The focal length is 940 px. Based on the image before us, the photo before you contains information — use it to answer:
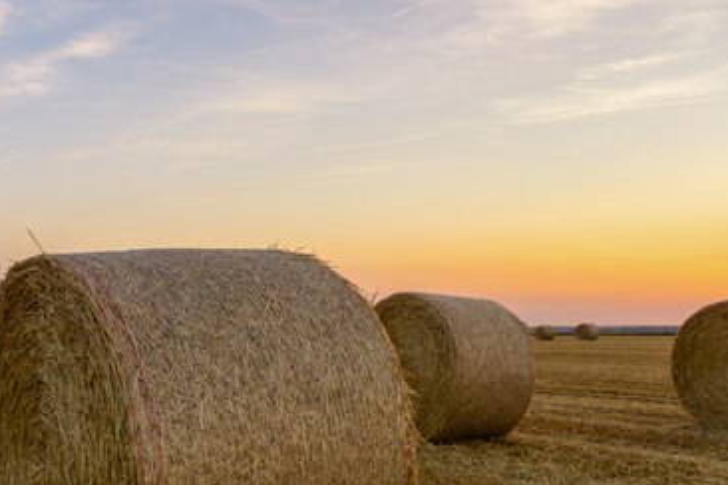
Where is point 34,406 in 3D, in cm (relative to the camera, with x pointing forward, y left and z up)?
(525, 189, -94)

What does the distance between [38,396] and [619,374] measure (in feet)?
58.8

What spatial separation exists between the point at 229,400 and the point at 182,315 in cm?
51

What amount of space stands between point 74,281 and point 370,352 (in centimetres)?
165

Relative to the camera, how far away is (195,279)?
4945mm

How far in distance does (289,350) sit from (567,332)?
182 feet

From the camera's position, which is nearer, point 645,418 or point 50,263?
point 50,263

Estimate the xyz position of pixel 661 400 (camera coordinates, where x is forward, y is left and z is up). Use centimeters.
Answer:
(1607, -493, -265)

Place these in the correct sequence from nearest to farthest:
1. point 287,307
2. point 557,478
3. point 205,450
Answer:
point 205,450, point 287,307, point 557,478

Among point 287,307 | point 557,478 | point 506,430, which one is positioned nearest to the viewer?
point 287,307

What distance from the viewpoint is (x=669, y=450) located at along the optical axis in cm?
1080

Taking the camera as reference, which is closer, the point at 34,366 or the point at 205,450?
the point at 205,450

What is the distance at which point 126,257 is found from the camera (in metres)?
5.10

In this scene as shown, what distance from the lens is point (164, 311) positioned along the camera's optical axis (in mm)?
4639

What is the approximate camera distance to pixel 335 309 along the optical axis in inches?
207

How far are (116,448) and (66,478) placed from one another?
69cm

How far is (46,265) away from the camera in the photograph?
5.03m

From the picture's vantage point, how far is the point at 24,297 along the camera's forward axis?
5.28 meters

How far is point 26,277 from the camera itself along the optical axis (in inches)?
206

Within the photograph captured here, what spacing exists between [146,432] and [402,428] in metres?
1.55

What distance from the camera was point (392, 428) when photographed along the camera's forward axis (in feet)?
16.7

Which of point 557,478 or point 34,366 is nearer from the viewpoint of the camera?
point 34,366

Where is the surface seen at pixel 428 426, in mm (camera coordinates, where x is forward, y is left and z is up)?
(11329, -770, -2213)
